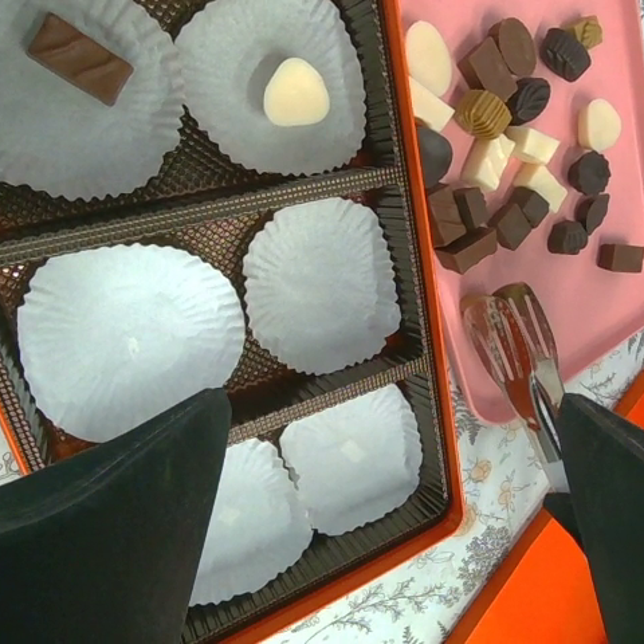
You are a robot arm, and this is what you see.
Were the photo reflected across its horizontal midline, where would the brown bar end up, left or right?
Left
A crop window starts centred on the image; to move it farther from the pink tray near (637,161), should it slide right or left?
Left
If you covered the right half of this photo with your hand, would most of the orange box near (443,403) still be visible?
No
